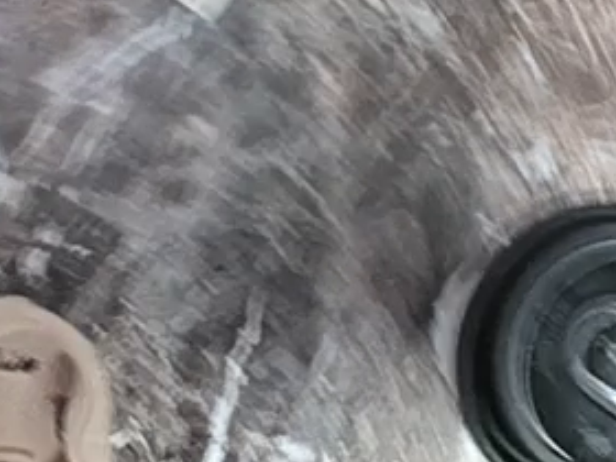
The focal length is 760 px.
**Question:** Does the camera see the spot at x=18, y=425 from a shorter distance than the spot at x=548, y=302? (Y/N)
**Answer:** N.

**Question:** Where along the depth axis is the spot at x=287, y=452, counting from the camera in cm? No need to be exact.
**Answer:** 31 cm.

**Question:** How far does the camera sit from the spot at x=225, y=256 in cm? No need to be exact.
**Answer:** 31 cm.

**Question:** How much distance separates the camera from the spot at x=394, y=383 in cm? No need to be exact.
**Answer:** 31 cm.

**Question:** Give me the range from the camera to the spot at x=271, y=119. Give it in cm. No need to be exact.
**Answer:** 32 cm.

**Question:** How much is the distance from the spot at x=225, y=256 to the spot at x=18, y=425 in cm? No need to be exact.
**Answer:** 12 cm.

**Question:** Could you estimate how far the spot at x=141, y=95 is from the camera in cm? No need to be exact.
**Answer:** 32 cm.

